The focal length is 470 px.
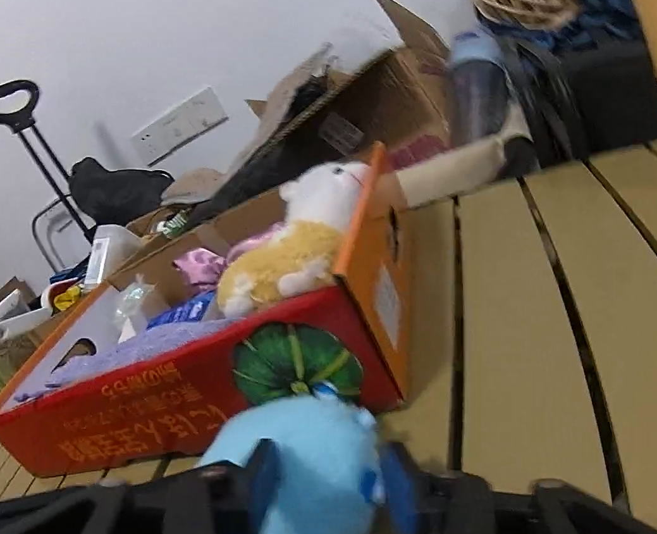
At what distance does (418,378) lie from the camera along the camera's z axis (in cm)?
21.1

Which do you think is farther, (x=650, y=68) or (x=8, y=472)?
(x=650, y=68)

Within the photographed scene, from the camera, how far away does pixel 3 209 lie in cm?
122.1

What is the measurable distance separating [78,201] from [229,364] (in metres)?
0.851

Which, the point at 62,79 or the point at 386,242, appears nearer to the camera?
the point at 386,242

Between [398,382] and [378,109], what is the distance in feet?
1.396

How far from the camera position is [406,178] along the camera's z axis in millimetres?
440

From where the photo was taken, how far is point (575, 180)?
12.21 inches

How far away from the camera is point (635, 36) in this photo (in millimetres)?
507

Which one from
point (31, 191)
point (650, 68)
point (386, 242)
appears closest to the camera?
point (386, 242)

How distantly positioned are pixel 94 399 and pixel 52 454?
10.0cm

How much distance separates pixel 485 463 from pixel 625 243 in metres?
0.152

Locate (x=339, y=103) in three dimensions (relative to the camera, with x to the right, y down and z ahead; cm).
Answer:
(1.3, -20.4, 56.2)

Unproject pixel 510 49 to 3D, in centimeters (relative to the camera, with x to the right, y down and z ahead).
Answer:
(21.5, -27.1, 49.7)

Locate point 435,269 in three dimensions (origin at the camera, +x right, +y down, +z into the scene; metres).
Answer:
(0.068, 0.001, 0.295)

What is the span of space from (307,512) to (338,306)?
0.077 m

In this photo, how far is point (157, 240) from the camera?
553 millimetres

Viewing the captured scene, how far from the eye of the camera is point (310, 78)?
2.088 ft

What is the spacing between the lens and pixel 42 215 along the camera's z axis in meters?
1.201

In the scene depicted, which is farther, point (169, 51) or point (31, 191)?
point (31, 191)

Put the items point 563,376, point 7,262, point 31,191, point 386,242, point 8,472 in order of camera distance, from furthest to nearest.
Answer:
point 7,262
point 31,191
point 8,472
point 386,242
point 563,376

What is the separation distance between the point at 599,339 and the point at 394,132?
1.360 ft

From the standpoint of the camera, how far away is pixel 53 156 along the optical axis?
86.6cm
